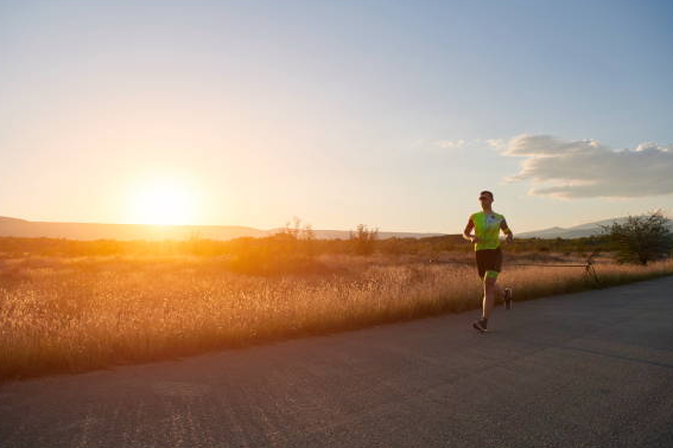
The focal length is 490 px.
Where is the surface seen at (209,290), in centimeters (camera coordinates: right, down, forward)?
(-310, 164, 1184)

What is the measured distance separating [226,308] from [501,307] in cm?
685

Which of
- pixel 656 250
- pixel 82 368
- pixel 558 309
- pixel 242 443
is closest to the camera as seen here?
pixel 242 443

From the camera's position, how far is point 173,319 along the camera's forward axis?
6.96 m

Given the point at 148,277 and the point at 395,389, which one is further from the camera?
the point at 148,277

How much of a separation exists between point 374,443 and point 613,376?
338 cm

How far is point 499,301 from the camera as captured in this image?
12363 millimetres

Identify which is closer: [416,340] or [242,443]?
[242,443]

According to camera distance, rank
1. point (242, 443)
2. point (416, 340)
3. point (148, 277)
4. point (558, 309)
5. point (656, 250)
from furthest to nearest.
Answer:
point (656, 250) → point (148, 277) → point (558, 309) → point (416, 340) → point (242, 443)

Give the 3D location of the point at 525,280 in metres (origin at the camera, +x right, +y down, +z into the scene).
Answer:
(5.72, 1.71, 14.93)

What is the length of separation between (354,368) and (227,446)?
8.00 ft

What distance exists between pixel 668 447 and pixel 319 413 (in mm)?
2492

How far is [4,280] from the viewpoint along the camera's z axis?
18862 mm

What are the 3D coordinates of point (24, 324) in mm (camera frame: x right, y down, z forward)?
(-4136, 1330, 6398)

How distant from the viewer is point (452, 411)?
408 cm

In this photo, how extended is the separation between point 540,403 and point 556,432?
2.28 feet

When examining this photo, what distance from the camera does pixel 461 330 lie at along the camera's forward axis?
8.26 metres

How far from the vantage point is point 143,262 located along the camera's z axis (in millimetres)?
31065

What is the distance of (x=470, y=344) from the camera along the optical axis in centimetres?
700

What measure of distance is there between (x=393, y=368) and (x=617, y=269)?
20.5 meters

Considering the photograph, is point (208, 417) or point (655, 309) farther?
point (655, 309)

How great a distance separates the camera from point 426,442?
3.43 m

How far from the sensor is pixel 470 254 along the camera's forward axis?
1939 inches
